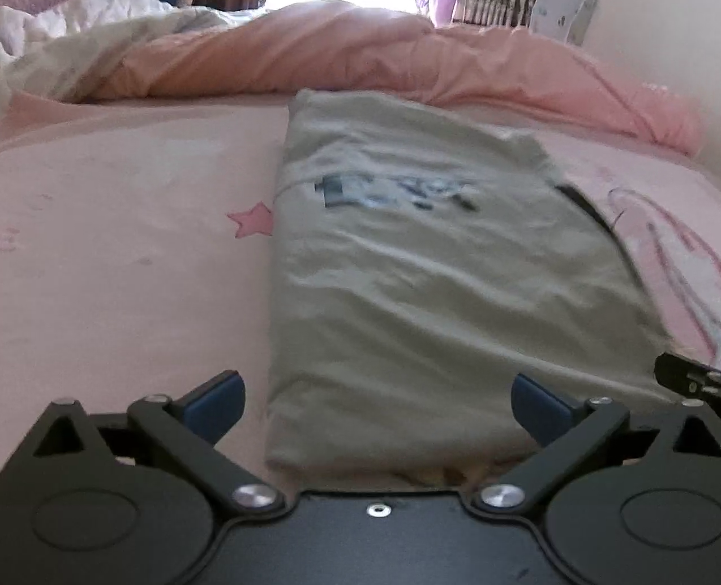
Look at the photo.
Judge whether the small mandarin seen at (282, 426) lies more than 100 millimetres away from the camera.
There isn't a small mandarin in this view.
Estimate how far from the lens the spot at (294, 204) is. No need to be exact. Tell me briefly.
288 millimetres, roughly.
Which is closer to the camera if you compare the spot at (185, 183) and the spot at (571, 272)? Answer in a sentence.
The spot at (571, 272) is the nearer one.
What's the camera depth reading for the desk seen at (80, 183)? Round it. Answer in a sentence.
I don't see the desk anywhere in the frame.
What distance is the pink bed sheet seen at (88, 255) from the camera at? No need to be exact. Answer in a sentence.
It's about 285 millimetres away.
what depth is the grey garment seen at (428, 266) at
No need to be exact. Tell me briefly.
About 245 millimetres from the camera.
